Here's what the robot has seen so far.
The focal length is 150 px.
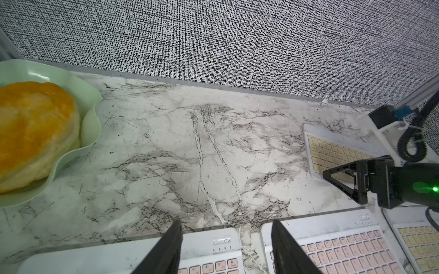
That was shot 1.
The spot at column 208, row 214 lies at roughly 23.4 centimeters from the camera.
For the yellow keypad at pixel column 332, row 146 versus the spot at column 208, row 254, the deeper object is the yellow keypad at pixel column 332, row 146.
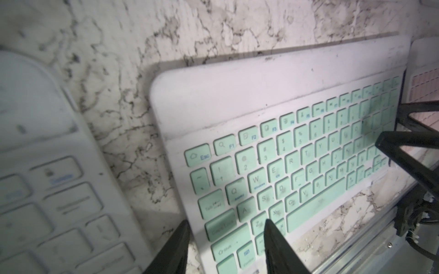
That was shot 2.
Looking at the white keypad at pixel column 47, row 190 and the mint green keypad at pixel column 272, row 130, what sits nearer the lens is the white keypad.
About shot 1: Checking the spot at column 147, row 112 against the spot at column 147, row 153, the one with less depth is the spot at column 147, row 153.
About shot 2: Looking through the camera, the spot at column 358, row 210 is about 19.4 centimeters away.
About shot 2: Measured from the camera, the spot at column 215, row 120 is 8.2 centimeters away.
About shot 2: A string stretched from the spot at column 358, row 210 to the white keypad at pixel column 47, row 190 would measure 28.2 centimeters.
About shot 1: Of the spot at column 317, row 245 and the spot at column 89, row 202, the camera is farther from the spot at column 317, row 245.
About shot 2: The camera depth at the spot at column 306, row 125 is 11.1 centimeters.
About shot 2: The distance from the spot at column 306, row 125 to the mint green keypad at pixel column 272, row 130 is 3.0 centimeters.
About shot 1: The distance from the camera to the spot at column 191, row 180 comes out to 25.4 centimeters.
